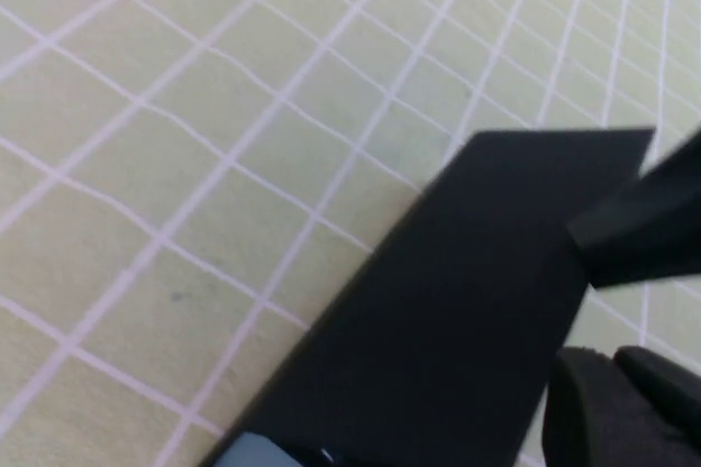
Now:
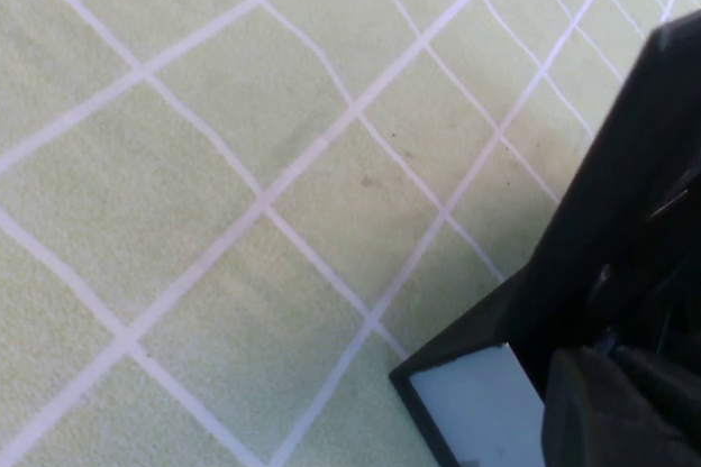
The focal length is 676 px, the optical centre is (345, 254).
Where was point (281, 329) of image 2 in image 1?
[94, 448]
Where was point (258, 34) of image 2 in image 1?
[56, 205]
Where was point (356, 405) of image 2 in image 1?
out of view
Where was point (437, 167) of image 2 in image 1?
[251, 263]
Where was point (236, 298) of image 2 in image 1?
[47, 432]
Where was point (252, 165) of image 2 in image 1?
[55, 316]
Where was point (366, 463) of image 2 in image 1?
out of view
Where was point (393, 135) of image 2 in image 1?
[202, 248]
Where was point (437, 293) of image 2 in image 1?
[259, 374]
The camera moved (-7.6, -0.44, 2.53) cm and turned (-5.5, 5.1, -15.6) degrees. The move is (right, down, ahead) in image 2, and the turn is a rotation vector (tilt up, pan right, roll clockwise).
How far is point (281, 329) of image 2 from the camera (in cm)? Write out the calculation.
In image 1: (94, 448)
Lens distortion: small
Corrected for the turn = (94, 448) rotated by (5.5, -5.1, 15.6) degrees = (-7, 303)
Shift in x = -7 − 281 = -288 px
Pixels from centre = -7 − 345 = -352 px
Depth = (focal length × move right − pixels from centre × move ahead) ÷ shift = (676 × (-7.6) − (-352) × 2.53) ÷ (-288) = (-5137.6 − (-890.56)) ÷ (-288) = -4247.04 ÷ (-288) = 14.7 cm
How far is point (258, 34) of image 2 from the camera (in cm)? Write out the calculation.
In image 1: (56, 205)
Lens distortion: small
Corrected for the turn = (56, 205) rotated by (5.5, -5.1, 15.6) degrees = (11, 47)
Shift in x = 11 − 258 = -247 px
Pixels from centre = 11 − 345 = -334 px
Depth = (focal length × move right − pixels from centre × move ahead) ÷ shift = (676 × (-7.6) − (-334) × 2.53) ÷ (-247) = (-5137.6 − (-845.02)) ÷ (-247) = -4292.58 ÷ (-247) = 17.4 cm
